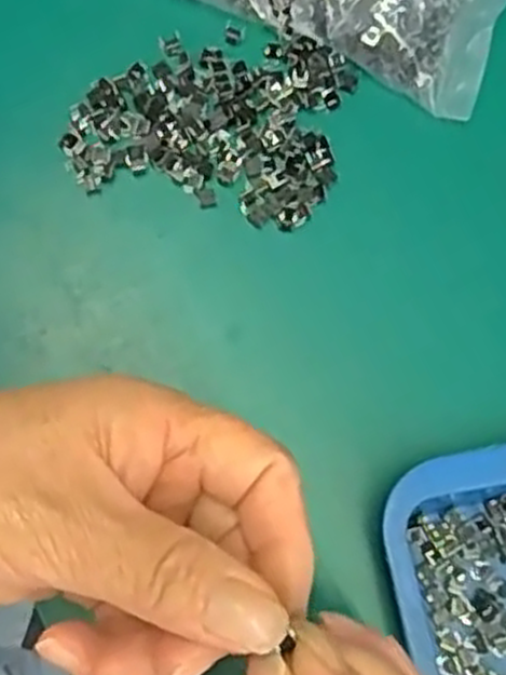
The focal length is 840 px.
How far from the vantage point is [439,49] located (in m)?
0.330

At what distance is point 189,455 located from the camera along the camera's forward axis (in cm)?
21.2

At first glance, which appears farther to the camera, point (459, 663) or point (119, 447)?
point (459, 663)

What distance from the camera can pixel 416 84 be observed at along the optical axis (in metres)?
0.334

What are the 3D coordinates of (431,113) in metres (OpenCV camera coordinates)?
(0.069, -0.088, 0.337)

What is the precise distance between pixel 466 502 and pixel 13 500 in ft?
0.569

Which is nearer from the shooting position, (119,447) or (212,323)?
(119,447)

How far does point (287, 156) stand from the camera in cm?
32.5

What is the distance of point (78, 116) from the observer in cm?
32.0

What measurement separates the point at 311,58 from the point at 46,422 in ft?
0.656

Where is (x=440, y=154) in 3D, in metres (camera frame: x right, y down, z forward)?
(0.073, -0.072, 0.338)

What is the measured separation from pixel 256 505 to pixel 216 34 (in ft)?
0.666

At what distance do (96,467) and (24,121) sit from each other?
182 millimetres

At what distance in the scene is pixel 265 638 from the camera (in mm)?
194

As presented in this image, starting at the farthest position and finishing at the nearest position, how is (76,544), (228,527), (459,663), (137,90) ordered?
(137,90)
(459,663)
(228,527)
(76,544)

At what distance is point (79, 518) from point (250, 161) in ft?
0.576

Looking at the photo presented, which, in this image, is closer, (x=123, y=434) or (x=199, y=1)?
(x=123, y=434)

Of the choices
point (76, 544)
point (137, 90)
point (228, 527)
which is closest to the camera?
point (76, 544)

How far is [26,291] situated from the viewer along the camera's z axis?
0.314 meters

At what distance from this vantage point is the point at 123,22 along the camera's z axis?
33.2 centimetres

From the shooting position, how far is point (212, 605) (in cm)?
19.4

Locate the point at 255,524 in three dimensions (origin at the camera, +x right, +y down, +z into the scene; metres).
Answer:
(0.000, 0.046, 0.213)

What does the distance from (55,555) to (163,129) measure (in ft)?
0.612
